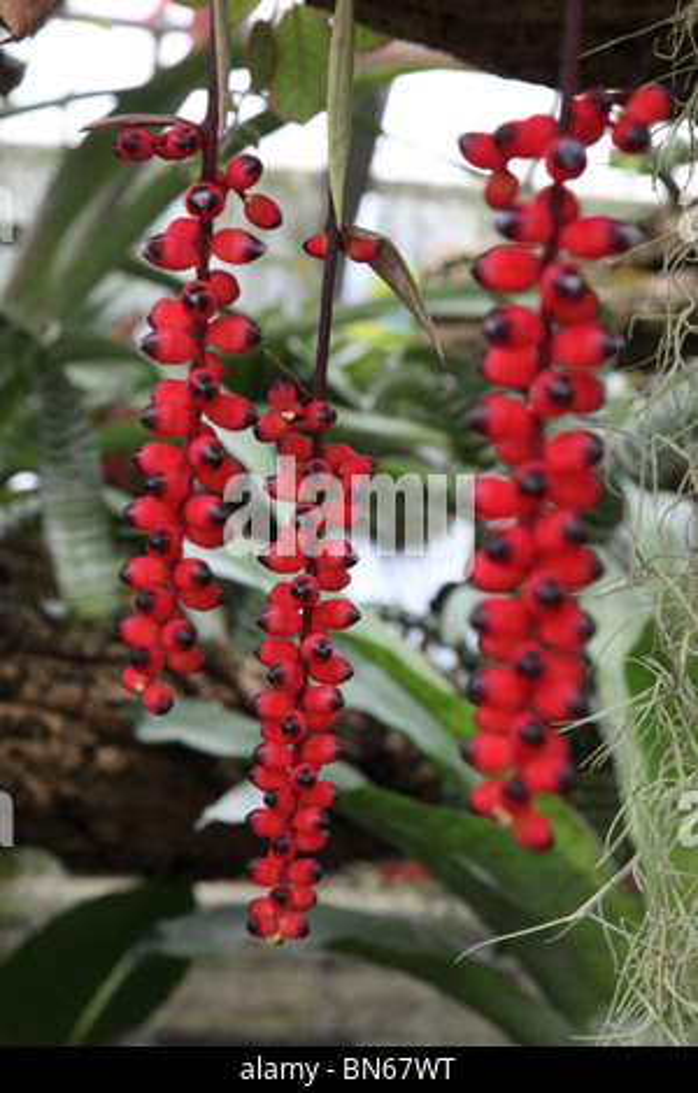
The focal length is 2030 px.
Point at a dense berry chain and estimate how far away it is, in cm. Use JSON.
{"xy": [543, 449], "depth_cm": 53.1}
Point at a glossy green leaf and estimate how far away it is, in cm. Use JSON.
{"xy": [73, 494], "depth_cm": 132.2}
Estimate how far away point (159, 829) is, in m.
1.46
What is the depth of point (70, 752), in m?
1.40
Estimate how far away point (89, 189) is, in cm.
144.8
